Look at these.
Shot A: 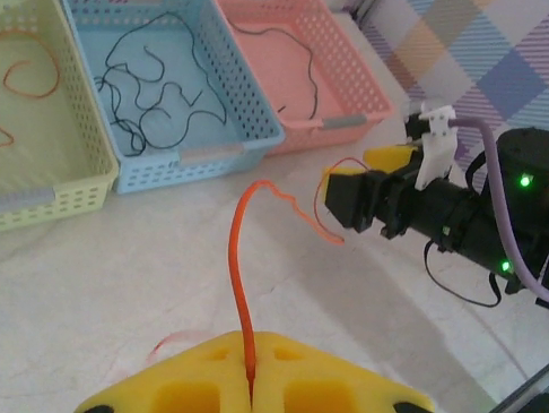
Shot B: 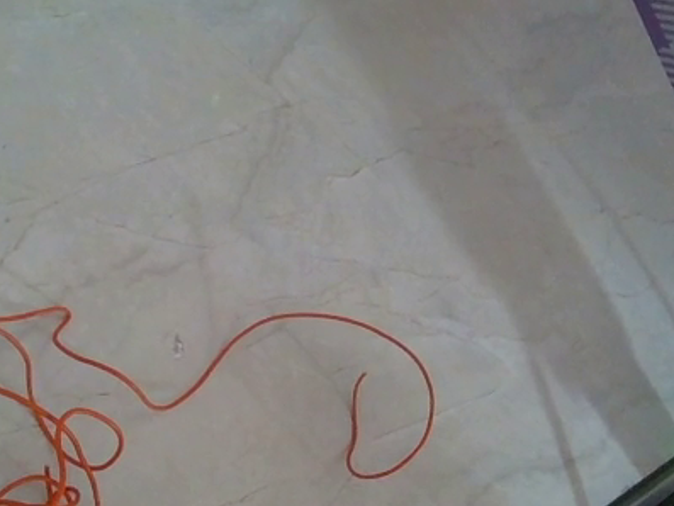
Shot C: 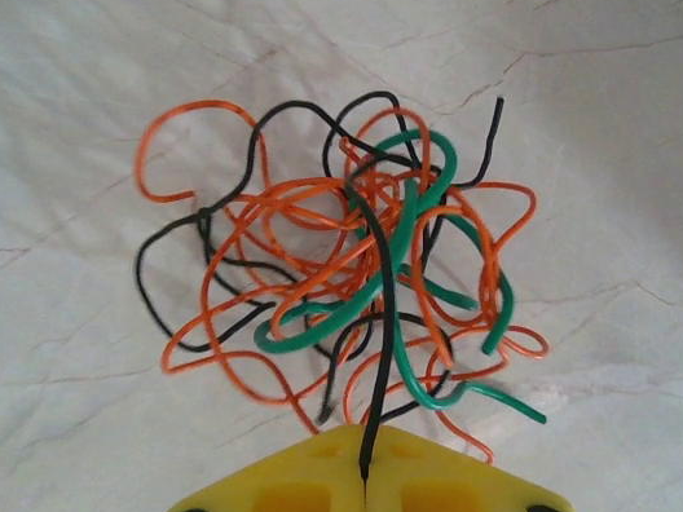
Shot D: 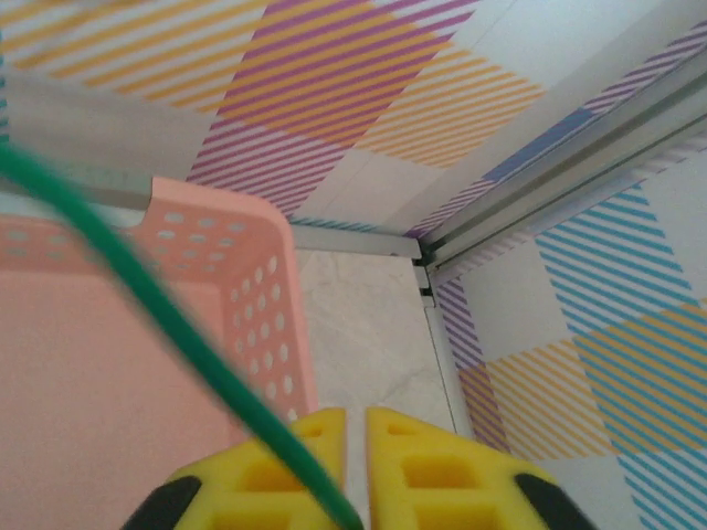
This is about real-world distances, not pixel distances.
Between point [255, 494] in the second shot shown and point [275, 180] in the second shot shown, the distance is 160 mm.
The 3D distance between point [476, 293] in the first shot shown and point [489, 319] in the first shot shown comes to 38 mm.
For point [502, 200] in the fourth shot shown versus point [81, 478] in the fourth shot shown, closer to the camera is point [81, 478] in the fourth shot shown.
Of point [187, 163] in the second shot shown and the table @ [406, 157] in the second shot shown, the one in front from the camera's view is point [187, 163] in the second shot shown.
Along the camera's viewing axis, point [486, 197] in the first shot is 372 mm out.
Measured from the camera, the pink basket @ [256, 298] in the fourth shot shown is 223 mm away.
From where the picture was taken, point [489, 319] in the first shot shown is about 642 mm away.
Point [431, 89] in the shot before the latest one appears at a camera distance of 163 mm.
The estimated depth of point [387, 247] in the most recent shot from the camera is 391 mm.
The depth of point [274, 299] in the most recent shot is 210 mm.
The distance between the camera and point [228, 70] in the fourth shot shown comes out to 201 mm.
